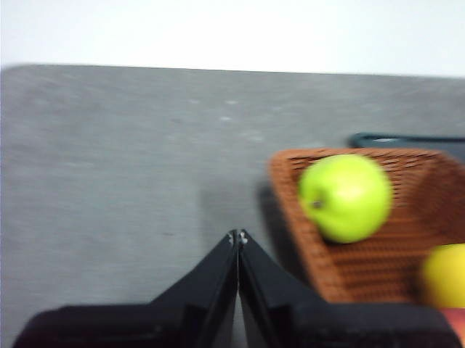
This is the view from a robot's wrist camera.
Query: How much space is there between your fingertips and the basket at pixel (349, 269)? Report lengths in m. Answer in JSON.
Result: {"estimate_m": 0.163}
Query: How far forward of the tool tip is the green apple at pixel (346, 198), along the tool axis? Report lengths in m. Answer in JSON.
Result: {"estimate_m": 0.108}
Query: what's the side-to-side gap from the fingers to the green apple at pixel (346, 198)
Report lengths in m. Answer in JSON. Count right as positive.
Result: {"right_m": 0.081}
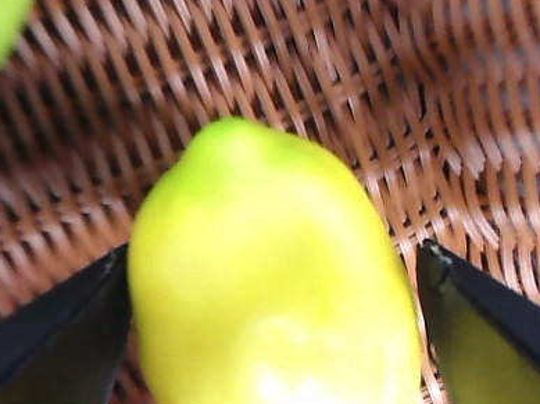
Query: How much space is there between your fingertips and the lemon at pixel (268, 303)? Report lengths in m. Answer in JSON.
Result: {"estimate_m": 0.025}
